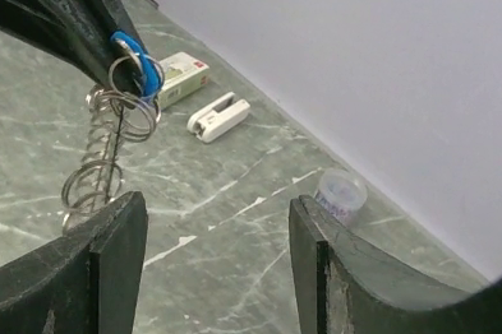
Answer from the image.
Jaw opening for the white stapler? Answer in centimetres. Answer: I'd say 4.4 cm.
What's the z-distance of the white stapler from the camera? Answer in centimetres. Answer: 69.9 cm or so.
